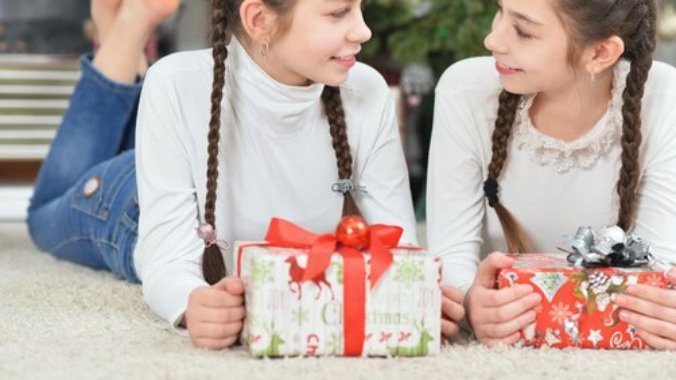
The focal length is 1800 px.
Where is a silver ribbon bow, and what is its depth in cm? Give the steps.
Position in the image: (606, 248)
Edge pixels: (559, 247), (649, 252)
Apparent size = sqrt((649 - 559)^2 + (252 - 247)^2) = 90 px
Actual size ≈ 9.8 cm
Depth = focal length * actual size / apparent size = 1800 * 9.8 / 90 = 196.0 cm
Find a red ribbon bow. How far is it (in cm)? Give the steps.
Position in the image: (349, 272)
Edge pixels: (272, 218), (365, 293)
Apparent size = sqrt((365 - 272)^2 + (293 - 218)^2) = 119 px
Actual size ≈ 12.3 cm
Depth = focal length * actual size / apparent size = 1800 * 12.3 / 119 = 186.1 cm
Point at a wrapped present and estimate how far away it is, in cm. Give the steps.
Position in the image: (338, 293)
Edge pixels: (244, 282), (441, 303)
Apparent size = sqrt((441 - 244)^2 + (303 - 282)^2) = 198 px
Actual size ≈ 20.4 cm
Depth = focal length * actual size / apparent size = 1800 * 20.4 / 198 = 185.5 cm
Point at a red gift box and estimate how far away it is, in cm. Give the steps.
Position in the image: (578, 302)
Edge pixels: (498, 286), (665, 287)
Apparent size = sqrt((665 - 498)^2 + (287 - 286)^2) = 167 px
Actual size ≈ 17.9 cm
Depth = focal length * actual size / apparent size = 1800 * 17.9 / 167 = 192.9 cm
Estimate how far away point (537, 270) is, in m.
1.92
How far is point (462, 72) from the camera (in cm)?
220.3
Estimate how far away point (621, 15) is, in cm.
207.2
